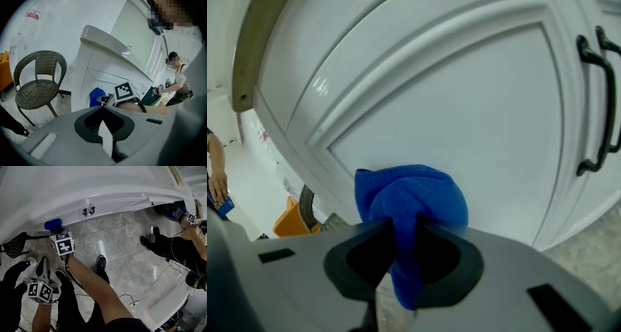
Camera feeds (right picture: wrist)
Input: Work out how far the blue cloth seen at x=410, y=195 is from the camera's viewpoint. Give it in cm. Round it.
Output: It's roughly 10 cm from the lens.
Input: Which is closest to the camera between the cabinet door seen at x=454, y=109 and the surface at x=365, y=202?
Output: The cabinet door seen at x=454, y=109 is nearer the lens.
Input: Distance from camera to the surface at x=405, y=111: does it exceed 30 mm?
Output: Yes.
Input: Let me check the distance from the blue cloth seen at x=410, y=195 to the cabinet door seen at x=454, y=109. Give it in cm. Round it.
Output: It's about 7 cm.
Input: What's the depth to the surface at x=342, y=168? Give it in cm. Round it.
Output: It's roughly 11 cm from the lens.
